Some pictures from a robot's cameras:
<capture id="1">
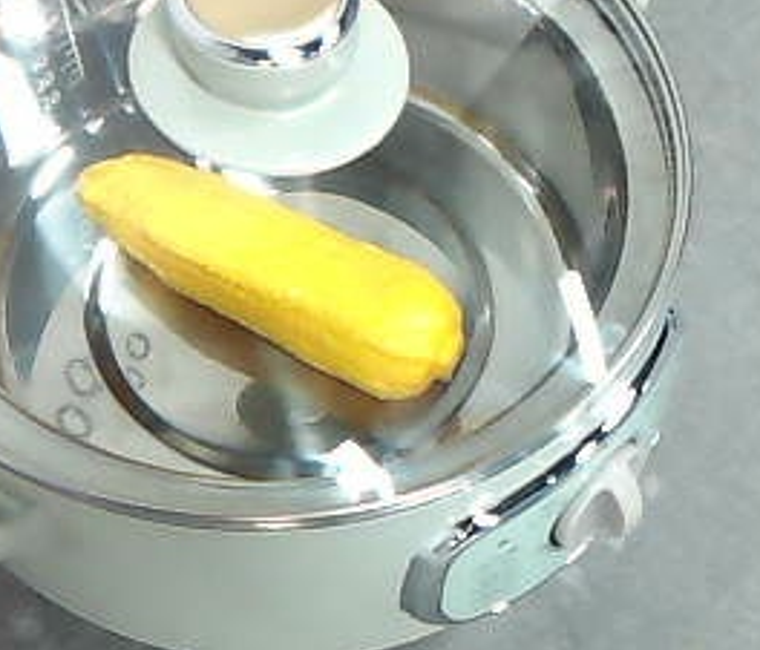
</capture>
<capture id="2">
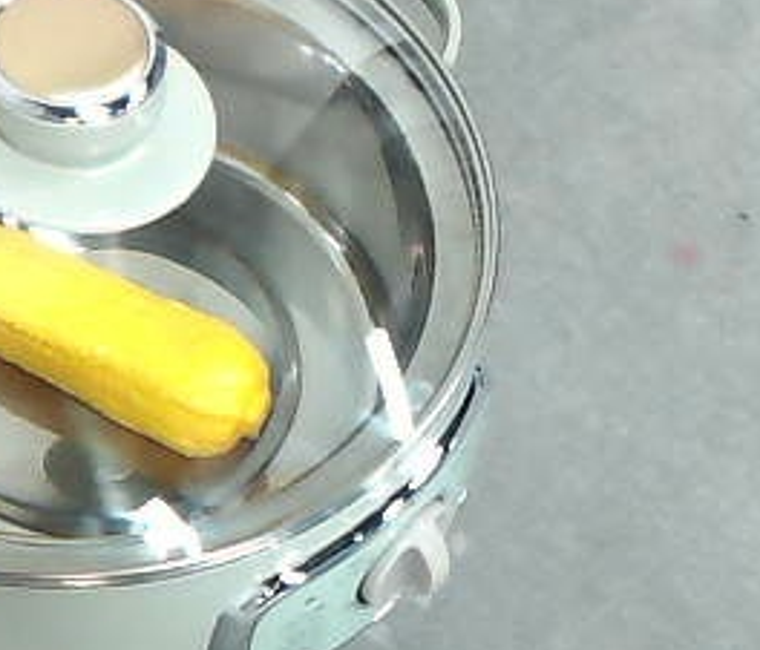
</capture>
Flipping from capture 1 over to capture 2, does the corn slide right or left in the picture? left
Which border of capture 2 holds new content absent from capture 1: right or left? right
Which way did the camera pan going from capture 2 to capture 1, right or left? left
